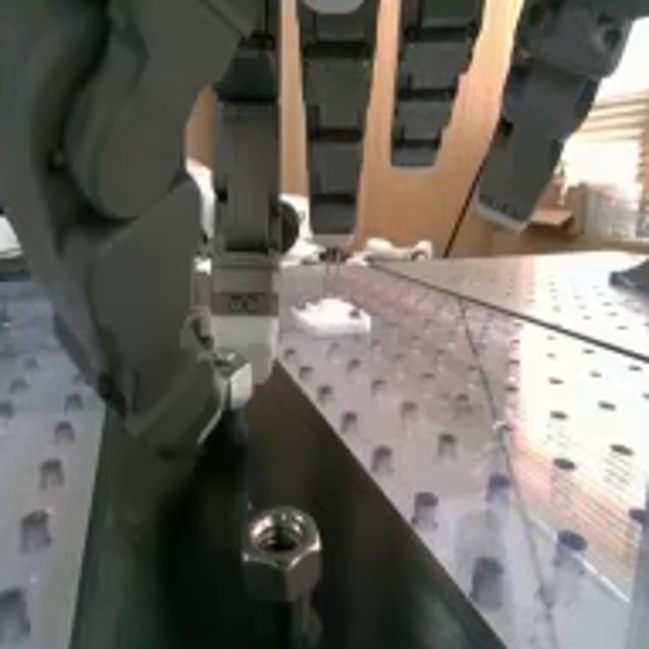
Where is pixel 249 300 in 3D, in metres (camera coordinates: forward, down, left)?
(0.155, -0.006, 0.025)

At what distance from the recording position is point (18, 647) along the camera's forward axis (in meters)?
0.085

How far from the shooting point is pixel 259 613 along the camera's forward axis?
0.074m

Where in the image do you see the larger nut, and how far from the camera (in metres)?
[236, 375], 0.134 metres

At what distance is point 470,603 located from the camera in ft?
0.286

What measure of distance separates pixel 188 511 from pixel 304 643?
4.4 cm

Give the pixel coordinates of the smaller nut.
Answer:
[283,555]

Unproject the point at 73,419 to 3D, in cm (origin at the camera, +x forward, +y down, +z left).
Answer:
(16.8, 2.7, 9.3)

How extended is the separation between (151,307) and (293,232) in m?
1.026

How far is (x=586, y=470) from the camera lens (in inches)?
5.68

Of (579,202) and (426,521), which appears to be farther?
(579,202)

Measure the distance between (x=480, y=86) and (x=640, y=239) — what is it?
49.25 inches

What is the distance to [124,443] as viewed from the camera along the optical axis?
135mm

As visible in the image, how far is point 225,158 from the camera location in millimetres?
139

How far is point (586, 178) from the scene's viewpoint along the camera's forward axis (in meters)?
2.950

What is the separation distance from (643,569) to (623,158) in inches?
127.38

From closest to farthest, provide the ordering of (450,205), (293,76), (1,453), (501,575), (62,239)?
(62,239) < (501,575) < (1,453) < (293,76) < (450,205)

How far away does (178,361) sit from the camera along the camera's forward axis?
0.092 metres

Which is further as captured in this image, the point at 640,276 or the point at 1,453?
the point at 640,276
